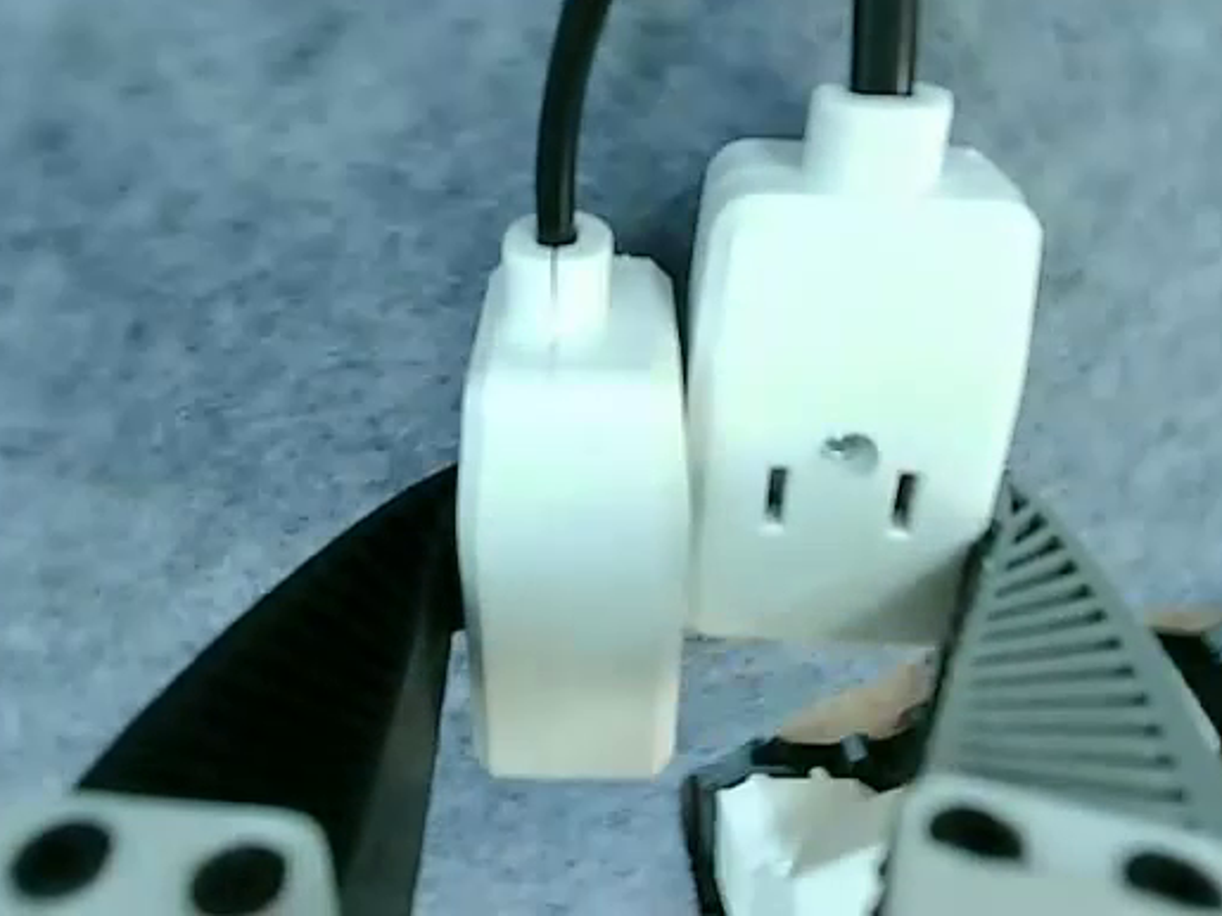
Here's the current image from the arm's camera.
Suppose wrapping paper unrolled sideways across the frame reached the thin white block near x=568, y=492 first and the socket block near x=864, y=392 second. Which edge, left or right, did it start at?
left
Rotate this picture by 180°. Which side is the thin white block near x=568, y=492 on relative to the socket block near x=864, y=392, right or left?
right
